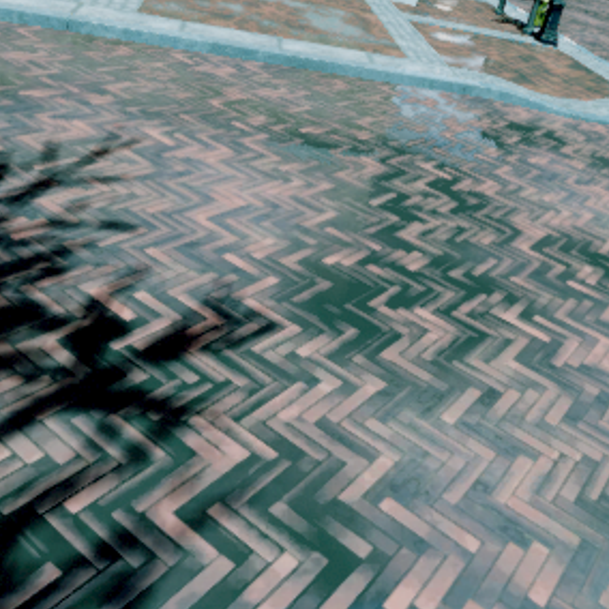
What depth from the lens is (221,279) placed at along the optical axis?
174 inches

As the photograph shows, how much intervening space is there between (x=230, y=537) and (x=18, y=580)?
28.7 inches

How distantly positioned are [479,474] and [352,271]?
71.4 inches

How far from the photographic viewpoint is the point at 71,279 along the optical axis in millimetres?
4226

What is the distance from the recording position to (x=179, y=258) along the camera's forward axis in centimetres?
456

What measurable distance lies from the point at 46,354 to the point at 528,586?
249 cm

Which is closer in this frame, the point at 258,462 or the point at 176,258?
the point at 258,462

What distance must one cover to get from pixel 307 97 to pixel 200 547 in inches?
232

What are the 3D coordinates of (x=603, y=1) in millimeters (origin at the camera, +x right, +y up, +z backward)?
(11469, 11677, -23818)

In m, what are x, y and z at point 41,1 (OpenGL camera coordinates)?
(-3.19, 3.78, -8.70)

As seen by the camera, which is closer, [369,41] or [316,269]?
[316,269]

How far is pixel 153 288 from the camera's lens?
14.0ft

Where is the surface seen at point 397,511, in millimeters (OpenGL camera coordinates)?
(427, -891, -3116)

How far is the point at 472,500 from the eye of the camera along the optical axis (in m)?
3.21

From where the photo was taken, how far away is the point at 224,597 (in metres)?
2.73

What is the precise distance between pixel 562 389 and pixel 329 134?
3.89 meters

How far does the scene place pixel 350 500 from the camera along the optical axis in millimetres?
3140

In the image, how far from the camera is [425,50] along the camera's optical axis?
10248mm

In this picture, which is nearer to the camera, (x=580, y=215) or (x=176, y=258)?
(x=176, y=258)

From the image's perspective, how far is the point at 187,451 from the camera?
3.28 meters

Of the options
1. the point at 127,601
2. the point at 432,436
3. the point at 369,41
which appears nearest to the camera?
the point at 127,601

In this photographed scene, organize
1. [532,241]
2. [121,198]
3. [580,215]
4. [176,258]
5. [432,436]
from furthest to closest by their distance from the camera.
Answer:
1. [580,215]
2. [532,241]
3. [121,198]
4. [176,258]
5. [432,436]

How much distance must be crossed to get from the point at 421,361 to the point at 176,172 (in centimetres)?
270
